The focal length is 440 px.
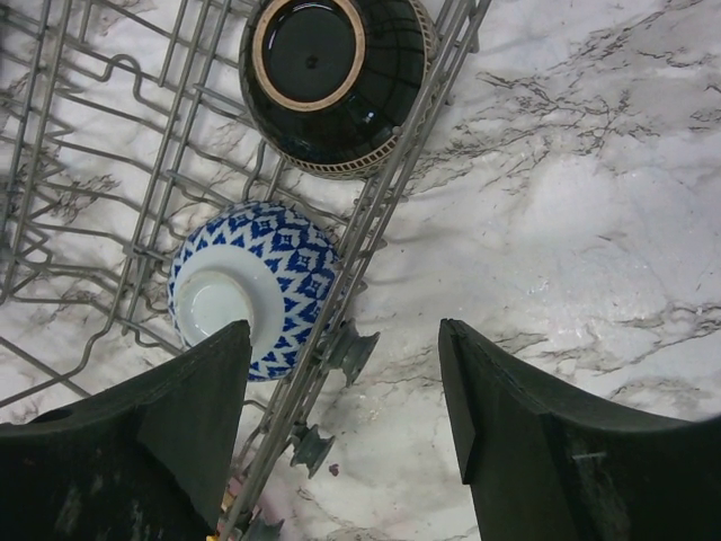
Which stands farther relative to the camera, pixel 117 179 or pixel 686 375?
pixel 117 179

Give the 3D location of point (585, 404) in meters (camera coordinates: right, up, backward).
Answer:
(0.039, -0.023, -0.078)

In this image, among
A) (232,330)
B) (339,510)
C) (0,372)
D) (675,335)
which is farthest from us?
(0,372)

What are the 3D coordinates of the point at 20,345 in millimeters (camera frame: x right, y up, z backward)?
(-291, -61, -370)

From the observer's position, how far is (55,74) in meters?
0.32

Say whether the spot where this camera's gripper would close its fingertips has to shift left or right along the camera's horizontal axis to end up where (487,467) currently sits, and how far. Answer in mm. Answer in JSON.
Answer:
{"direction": "right", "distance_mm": 34}

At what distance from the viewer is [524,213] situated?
0.25 m

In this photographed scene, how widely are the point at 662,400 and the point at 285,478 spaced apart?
0.25m

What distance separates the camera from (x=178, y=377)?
3.79 inches

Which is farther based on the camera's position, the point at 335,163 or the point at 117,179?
the point at 117,179

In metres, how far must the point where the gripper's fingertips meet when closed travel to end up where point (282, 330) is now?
0.10

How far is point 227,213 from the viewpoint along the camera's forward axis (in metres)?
0.26

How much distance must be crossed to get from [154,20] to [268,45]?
0.463 feet

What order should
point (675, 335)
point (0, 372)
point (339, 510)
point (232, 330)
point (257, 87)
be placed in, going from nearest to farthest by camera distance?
point (232, 330)
point (257, 87)
point (675, 335)
point (339, 510)
point (0, 372)

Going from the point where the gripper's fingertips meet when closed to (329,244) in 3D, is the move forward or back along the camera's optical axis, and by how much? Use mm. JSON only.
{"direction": "forward", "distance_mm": 110}

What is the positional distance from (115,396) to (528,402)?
0.08 meters

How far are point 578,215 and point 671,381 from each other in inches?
4.24

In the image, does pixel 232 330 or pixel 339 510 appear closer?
pixel 232 330

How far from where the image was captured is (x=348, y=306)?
28.6cm

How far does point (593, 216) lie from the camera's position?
0.797 feet

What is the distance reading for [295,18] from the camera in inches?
7.88

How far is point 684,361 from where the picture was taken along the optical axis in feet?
0.80

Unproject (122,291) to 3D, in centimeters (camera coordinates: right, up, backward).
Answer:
(-18.4, -1.3, -33.3)

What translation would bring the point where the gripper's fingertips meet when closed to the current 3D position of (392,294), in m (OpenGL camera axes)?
(0.024, 0.006, -0.130)

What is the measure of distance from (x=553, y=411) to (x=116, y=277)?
13.42 inches

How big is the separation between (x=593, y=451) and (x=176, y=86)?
0.32 meters

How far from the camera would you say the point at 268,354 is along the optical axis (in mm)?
246
